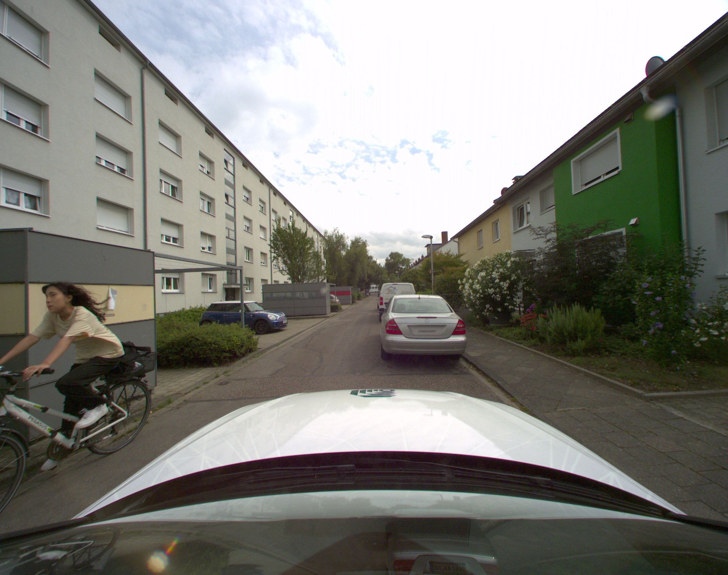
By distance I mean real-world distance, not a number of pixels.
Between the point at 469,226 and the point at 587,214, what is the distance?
11.5 metres

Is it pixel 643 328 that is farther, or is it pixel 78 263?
pixel 643 328

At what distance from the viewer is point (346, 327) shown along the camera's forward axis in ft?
38.7

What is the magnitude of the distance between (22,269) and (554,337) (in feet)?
26.8

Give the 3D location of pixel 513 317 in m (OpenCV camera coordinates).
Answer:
(5.67, 1.24, 10.70)

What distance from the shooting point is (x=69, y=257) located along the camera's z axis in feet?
10.7

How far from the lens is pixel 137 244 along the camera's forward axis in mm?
13690

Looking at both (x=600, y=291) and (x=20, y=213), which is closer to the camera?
(x=600, y=291)

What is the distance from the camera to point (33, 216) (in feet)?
31.3

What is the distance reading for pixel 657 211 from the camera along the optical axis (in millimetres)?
6379

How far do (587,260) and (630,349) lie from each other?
104 inches

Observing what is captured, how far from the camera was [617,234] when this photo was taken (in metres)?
7.71

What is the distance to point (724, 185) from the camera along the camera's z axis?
5525 mm

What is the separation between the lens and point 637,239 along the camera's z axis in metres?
6.85

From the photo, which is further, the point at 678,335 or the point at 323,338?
the point at 323,338

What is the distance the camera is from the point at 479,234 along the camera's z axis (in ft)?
63.2

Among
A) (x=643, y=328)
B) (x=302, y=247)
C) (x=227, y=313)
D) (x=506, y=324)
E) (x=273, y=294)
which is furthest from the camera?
(x=302, y=247)

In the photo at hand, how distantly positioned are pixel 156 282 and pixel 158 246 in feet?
43.7

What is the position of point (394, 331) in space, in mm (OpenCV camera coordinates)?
(491, 887, 5349)

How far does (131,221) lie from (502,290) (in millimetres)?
17045

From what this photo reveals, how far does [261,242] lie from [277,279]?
5.45 m

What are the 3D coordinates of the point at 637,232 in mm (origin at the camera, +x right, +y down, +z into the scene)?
(6770, -1342, 6870)

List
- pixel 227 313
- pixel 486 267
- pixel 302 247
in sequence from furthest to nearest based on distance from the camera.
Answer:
pixel 302 247 → pixel 227 313 → pixel 486 267
